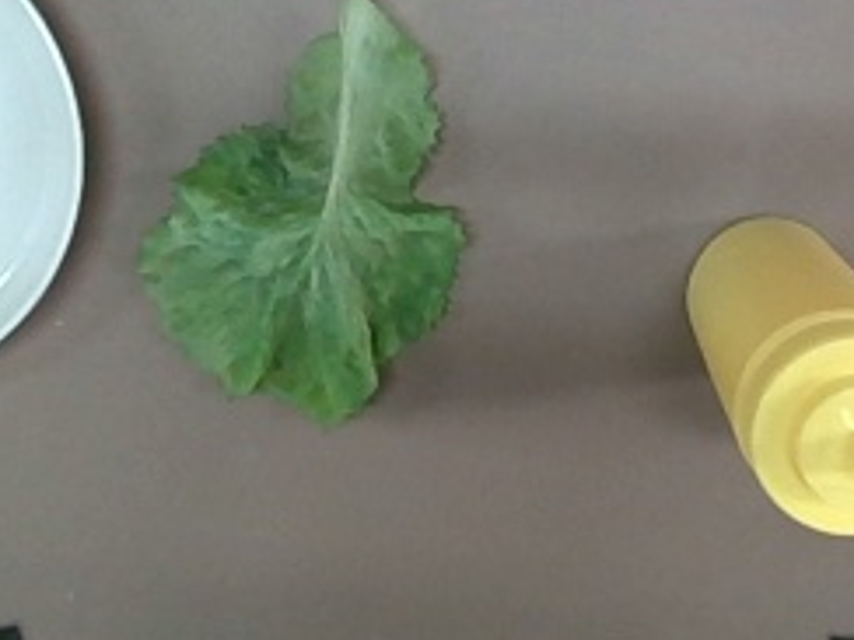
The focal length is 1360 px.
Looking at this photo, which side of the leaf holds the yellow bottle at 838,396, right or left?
right
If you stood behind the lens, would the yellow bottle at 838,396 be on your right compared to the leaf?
yes
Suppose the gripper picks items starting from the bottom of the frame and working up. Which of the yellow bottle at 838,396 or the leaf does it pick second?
the leaf
